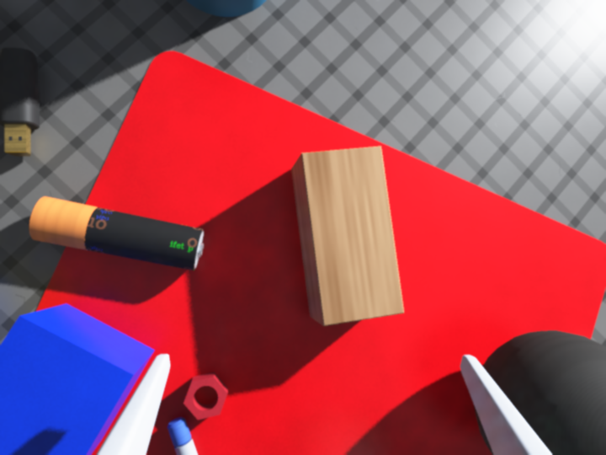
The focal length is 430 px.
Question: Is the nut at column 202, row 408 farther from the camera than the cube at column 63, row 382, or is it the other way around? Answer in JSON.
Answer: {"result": "nut"}

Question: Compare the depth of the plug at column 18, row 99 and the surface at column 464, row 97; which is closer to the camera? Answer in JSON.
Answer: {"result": "plug at column 18, row 99"}

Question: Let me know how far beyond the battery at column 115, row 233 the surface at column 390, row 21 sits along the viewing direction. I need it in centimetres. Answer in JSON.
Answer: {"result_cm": 4.7}

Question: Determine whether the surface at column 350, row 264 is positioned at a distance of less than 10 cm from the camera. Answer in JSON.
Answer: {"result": false}

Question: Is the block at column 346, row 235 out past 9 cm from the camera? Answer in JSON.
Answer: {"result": true}

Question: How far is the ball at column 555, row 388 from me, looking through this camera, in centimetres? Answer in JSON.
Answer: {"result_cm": 16.0}

